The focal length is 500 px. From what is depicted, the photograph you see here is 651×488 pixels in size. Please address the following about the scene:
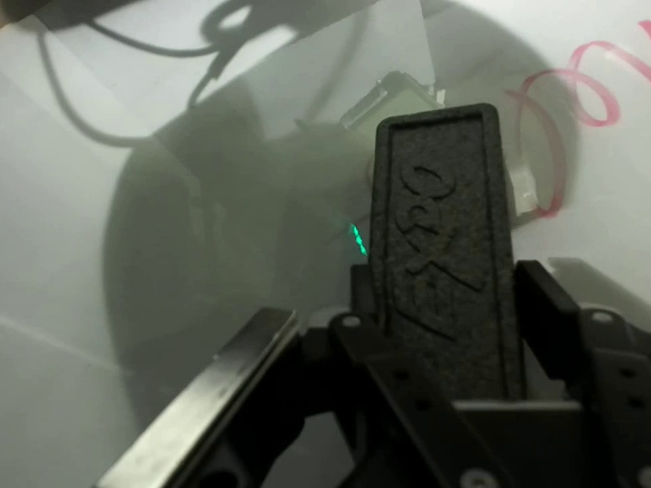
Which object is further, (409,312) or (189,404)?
(409,312)

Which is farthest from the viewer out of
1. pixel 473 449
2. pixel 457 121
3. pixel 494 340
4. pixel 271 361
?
pixel 457 121

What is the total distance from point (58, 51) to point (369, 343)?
0.66 m

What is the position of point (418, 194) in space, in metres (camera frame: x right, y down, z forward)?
(0.036, -0.020, 0.193)

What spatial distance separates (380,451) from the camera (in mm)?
86

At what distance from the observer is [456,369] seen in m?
0.15

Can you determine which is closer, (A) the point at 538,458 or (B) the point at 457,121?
(A) the point at 538,458

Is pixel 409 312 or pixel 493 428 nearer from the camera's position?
pixel 493 428

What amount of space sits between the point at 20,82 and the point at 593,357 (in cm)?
70.3

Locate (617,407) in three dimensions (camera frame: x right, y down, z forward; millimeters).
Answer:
(51, 28, 83)

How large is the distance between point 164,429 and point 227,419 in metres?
0.01

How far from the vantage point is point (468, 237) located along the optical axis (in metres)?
0.17

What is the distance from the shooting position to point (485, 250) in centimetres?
16.9

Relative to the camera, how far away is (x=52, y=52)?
626mm

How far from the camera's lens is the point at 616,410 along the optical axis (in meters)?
0.08

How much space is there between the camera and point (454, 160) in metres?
0.20

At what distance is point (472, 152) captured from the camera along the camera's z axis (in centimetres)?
19.6

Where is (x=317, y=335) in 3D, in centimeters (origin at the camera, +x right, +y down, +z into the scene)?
(-0.2, 2.3, 12.7)

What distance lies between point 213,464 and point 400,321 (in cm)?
9.3

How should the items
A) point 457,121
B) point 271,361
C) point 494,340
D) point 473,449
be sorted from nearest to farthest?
point 473,449 < point 271,361 < point 494,340 < point 457,121

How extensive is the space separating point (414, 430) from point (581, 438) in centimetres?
3.2

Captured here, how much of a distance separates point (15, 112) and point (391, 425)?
26.10 inches

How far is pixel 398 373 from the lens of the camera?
9.6 centimetres
